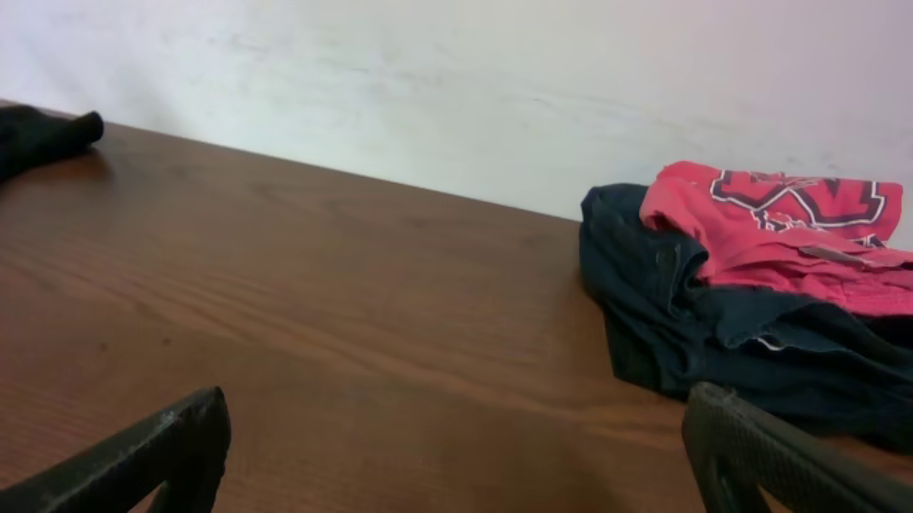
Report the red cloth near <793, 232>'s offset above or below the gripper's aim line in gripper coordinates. 6.1 cm down
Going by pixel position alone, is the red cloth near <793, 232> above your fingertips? Yep
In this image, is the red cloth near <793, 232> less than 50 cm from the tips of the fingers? Yep
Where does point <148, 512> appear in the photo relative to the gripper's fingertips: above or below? Below
